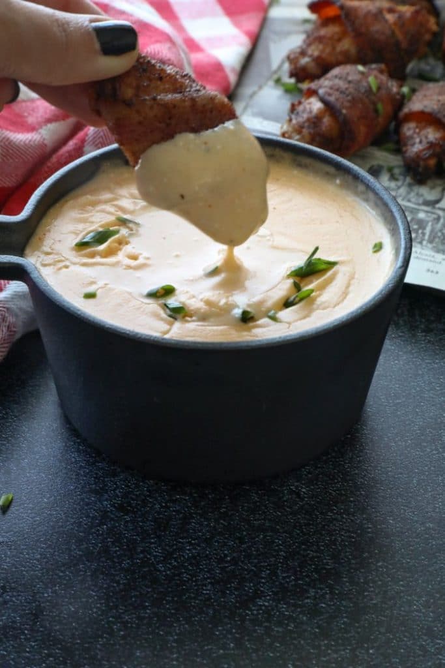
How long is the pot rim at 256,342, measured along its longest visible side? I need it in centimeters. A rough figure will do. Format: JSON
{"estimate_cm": 11}
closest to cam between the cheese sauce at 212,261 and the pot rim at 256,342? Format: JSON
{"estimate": "pot rim"}
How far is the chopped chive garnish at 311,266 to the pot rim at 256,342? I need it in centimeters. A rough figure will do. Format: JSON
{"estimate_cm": 5}
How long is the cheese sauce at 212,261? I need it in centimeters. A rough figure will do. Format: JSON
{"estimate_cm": 11}
